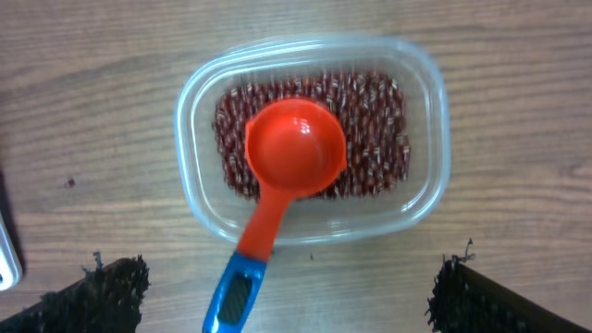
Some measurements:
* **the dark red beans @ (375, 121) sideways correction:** Right 5.5 centimetres.
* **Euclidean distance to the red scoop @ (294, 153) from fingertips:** 11.0 centimetres.
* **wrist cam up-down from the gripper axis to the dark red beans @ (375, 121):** Up 1.3 centimetres.
